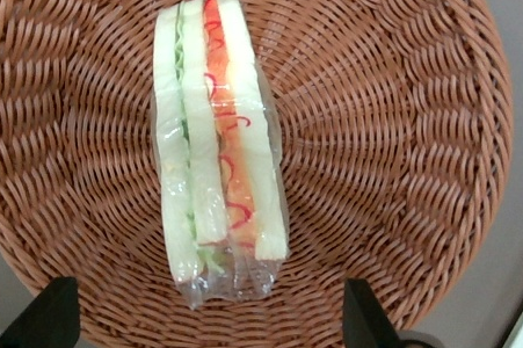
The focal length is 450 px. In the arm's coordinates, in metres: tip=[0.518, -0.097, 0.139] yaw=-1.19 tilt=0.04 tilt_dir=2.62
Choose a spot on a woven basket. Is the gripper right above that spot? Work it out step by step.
Woven basket: pixel (379, 51)
Going straight down, the gripper lands at: (216, 274)
Offset right in the picture ≈ 0.088 m
Offset up in the picture ≈ 0.082 m
Picture right, in the arm's axes = (cos(yaw), sin(yaw)) = (cos(-1.19), sin(-1.19)) = (0.372, -0.928)
Picture up, in the arm's axes = (-sin(yaw), cos(yaw)) = (0.928, 0.372)
Move = offset right · picture right + offset up · picture up = 0.088 · (0.372, -0.928) + 0.082 · (0.928, 0.372) = (0.109, -0.051) m
Target = tip + move = (0.518, -0.097) + (0.109, -0.051) = (0.627, -0.148) m
Length of the move = √(0.109² + (-0.051)²) = 0.120 m
Lined up (within 0.02 m)? 0.120 ≥ 0.02, so no
